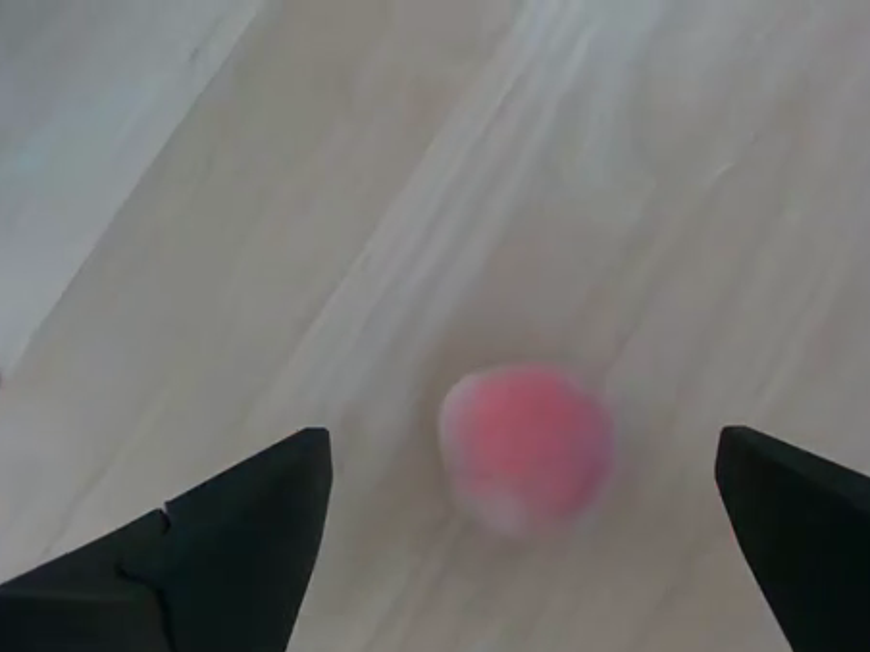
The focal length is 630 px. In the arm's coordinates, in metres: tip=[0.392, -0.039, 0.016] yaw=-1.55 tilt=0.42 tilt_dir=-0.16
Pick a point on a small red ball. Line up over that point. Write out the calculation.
Small red ball: at (526, 426)
Where the gripper would land: (529, 460)
Offset right in the image ≈ -0.001 m
Offset up in the image ≈ 0.006 m
Image right, in the arm's axes = (cos(yaw), sin(yaw)) = (cos(-1.55), sin(-1.55)) = (0.021, -1.000)
Image up, in the arm's axes = (-sin(yaw), cos(yaw)) = (1.000, 0.021)
Move = offset right * image right + offset up * image up = -0.001 * (0.021, -1.000) + 0.006 * (1.000, 0.021) = (0.006, 0.001) m
Target = tip + move = (0.392, -0.039) + (0.006, 0.001) = (0.398, -0.038) m
Length of the move = sqrt(0.006^2 + 0.001^2) = 0.006 m
Lined up already (within 0.02 m)? 0.006 < 0.02, so yes
